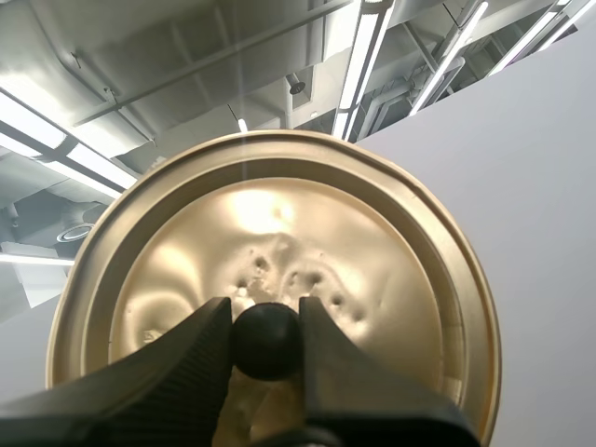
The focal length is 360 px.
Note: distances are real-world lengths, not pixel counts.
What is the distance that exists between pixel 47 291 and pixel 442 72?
3133 mm

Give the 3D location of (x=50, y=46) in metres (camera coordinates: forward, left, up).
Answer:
(1.289, 0.913, 0.630)

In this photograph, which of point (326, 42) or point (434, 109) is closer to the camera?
point (434, 109)

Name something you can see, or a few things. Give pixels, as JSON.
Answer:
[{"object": "gold lid", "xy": [280, 223]}]

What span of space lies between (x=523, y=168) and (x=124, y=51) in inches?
61.78

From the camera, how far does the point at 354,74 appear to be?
2.32 metres

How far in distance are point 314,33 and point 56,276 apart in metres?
2.05

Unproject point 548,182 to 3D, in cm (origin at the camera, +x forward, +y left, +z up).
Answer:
(37.4, -25.5, 4.1)

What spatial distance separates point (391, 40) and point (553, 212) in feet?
10.08

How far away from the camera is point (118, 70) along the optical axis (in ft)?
4.96

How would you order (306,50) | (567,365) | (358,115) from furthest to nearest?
1. (358,115)
2. (306,50)
3. (567,365)

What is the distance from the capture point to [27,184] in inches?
80.15

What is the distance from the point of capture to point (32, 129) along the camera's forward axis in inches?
53.09

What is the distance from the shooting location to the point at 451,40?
2.73 metres

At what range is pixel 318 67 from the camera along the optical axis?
2644 mm

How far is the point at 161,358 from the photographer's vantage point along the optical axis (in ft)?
0.27

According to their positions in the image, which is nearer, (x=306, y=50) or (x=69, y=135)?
(x=69, y=135)

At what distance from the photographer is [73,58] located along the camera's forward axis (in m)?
1.37
